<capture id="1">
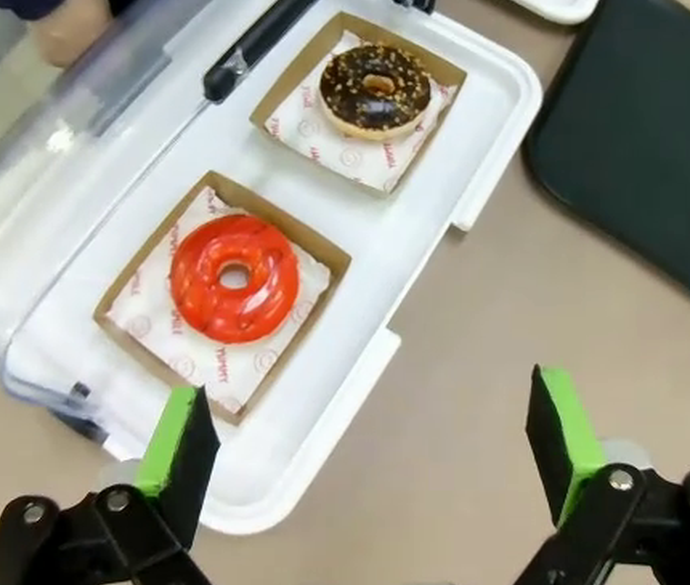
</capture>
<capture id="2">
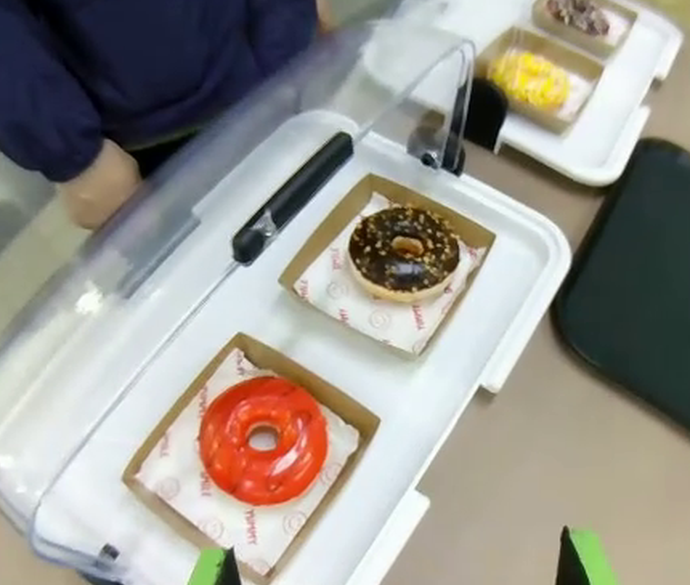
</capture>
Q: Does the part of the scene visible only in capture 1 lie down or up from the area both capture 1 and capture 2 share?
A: down
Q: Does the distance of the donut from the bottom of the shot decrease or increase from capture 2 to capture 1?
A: increase
